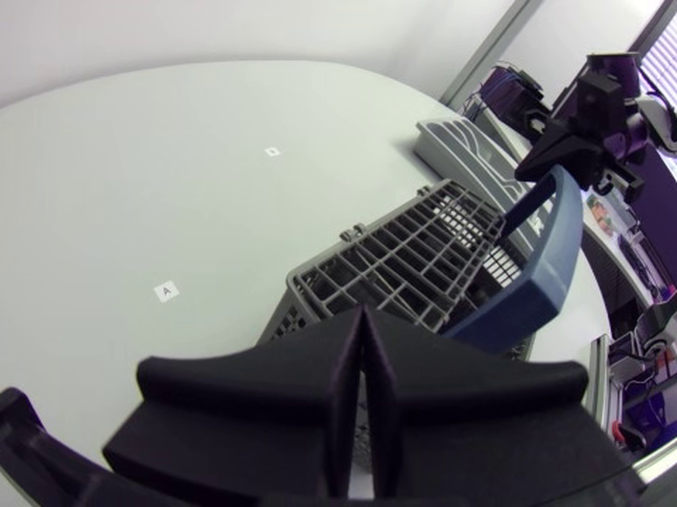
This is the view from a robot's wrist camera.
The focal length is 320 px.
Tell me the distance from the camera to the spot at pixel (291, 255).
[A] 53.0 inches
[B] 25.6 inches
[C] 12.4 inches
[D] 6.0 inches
C
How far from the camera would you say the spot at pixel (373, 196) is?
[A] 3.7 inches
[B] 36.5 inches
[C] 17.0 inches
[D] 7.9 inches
C
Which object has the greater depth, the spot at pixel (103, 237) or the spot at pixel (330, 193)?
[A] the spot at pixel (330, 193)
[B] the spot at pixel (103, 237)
A
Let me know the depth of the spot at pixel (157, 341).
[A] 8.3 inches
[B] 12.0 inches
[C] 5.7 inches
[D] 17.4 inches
A
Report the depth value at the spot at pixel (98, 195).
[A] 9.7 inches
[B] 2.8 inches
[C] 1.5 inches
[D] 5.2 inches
A
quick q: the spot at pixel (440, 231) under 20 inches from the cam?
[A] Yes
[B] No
A
